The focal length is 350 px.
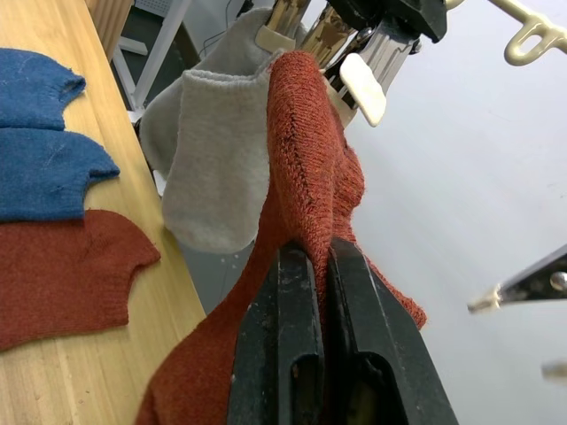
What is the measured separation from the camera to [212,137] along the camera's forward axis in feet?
0.734

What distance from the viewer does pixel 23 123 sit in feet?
0.880

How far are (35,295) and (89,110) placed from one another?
0.603ft

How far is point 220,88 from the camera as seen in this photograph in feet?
0.662

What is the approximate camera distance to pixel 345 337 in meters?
0.063

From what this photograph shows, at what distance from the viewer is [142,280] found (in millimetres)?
255

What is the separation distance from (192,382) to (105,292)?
0.539 feet

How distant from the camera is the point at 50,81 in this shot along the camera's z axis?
29.9cm

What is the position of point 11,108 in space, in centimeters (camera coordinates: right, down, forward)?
(-21.3, -8.0, 26.7)

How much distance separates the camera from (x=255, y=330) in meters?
0.065

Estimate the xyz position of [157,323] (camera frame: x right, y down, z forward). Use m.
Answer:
(-0.090, 0.080, 0.244)

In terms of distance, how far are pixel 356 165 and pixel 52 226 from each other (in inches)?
8.61

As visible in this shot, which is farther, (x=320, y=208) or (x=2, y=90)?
(x=2, y=90)

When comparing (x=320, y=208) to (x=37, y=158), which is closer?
(x=320, y=208)

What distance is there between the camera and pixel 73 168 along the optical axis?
0.880 feet

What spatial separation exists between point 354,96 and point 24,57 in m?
0.310

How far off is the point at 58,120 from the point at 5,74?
0.057 metres

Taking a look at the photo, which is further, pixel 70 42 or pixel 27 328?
pixel 70 42

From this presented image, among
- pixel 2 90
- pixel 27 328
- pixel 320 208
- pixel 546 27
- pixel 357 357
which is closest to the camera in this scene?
pixel 357 357

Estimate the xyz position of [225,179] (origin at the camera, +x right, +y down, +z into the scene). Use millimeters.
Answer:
(-40, -22, 240)

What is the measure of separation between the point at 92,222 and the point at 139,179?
0.213 ft

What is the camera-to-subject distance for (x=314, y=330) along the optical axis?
2.42 inches

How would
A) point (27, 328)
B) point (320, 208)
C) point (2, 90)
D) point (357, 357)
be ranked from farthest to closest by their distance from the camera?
point (2, 90) > point (27, 328) > point (320, 208) > point (357, 357)
